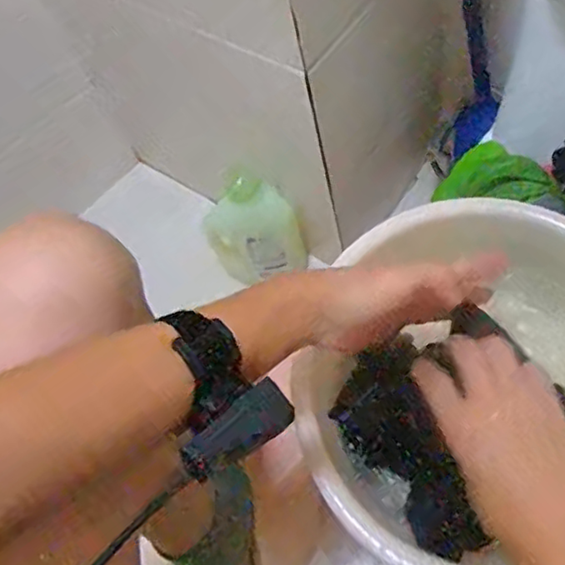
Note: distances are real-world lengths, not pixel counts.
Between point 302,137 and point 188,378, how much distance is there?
0.548 m

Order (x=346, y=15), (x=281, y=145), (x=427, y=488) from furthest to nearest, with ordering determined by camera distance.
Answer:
(x=281, y=145) → (x=346, y=15) → (x=427, y=488)

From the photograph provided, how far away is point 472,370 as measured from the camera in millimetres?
460

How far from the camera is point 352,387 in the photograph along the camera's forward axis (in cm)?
59.6

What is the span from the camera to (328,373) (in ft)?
1.943

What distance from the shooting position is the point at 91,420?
1.271 feet

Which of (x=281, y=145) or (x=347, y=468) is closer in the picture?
(x=347, y=468)

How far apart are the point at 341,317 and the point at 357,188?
0.612 meters

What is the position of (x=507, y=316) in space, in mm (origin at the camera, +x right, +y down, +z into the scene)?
(242, 37, 648)

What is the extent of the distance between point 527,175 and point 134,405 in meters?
0.491

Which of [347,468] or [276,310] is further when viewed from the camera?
[347,468]

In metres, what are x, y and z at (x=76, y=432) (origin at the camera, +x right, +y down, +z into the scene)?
(-0.113, 0.082, 0.383)

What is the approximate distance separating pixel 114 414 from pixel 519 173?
19.65 inches

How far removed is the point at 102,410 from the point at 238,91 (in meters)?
0.487

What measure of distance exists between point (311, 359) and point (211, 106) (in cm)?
37.0

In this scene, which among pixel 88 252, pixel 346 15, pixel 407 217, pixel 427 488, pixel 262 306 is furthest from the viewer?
pixel 346 15

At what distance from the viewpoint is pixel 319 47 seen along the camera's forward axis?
74.0cm

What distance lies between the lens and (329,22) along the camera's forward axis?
710 mm

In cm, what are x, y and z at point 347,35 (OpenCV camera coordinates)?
(8.1, -31.2, 74.1)

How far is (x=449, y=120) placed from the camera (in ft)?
3.184

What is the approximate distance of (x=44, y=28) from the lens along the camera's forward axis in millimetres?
597

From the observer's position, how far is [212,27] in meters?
0.679

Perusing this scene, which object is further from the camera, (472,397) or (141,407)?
(472,397)
